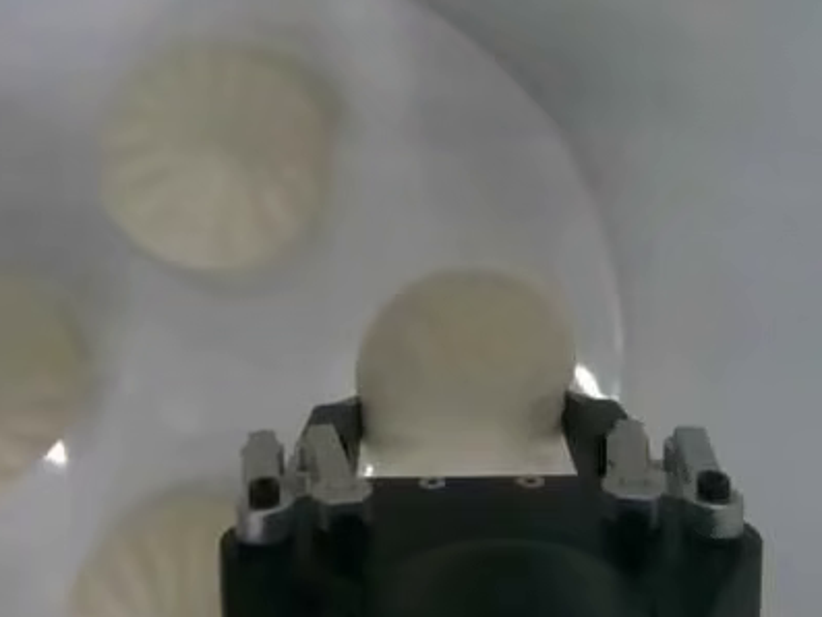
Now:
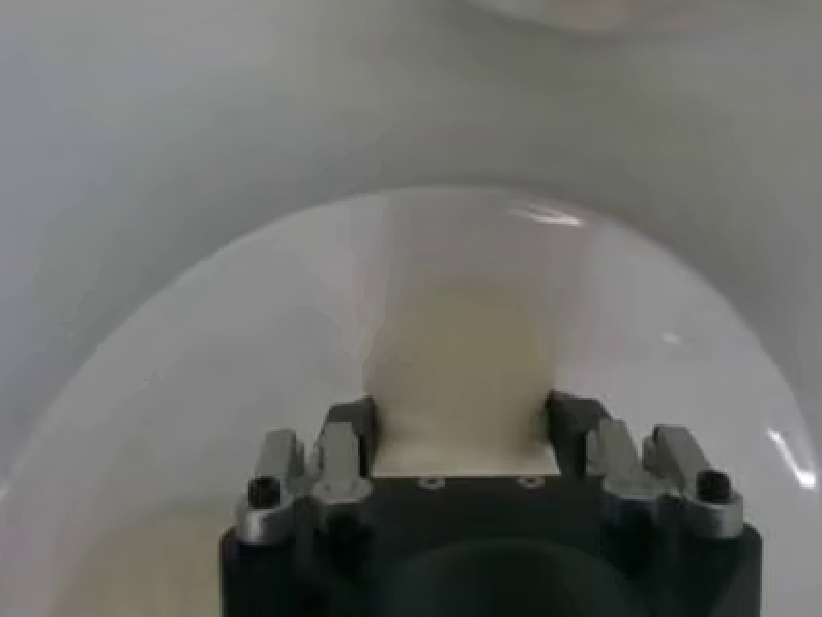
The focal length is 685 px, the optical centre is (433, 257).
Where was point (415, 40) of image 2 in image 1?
out of view
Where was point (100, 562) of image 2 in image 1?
out of view
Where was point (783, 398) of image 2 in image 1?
[568, 175]
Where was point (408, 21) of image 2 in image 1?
out of view
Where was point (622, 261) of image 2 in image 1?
[404, 33]
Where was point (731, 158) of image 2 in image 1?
out of view
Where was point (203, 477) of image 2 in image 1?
out of view
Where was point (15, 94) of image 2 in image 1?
out of view
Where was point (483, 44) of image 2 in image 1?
out of view
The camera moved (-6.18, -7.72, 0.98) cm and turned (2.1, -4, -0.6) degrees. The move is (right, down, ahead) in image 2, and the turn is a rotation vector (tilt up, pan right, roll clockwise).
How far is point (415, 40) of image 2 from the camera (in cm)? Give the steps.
Match in image 1: out of view, so can't triangulate
Depth ≈ 25.9 cm
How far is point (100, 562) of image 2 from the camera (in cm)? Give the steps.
Match in image 1: out of view, so can't triangulate
Depth ≈ 22.3 cm
